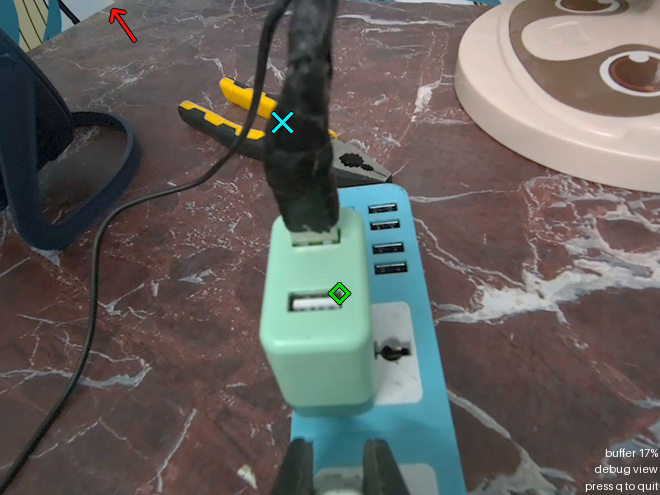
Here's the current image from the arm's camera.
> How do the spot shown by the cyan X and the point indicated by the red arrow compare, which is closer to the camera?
the spot shown by the cyan X
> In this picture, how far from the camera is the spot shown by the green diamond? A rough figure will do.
4 inches
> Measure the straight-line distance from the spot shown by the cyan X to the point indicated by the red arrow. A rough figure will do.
22 inches
